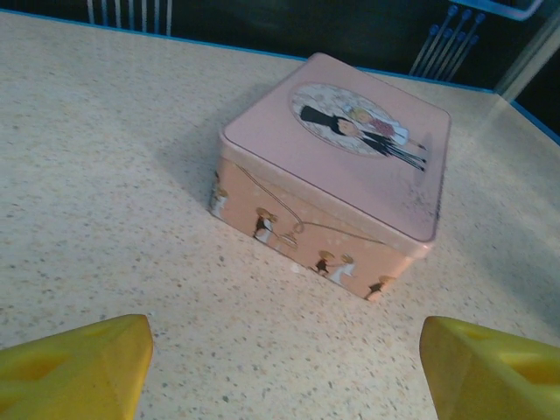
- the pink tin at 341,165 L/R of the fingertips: right
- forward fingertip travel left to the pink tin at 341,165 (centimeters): 18.7
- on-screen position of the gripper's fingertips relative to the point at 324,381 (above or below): above
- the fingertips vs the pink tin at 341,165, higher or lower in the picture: lower
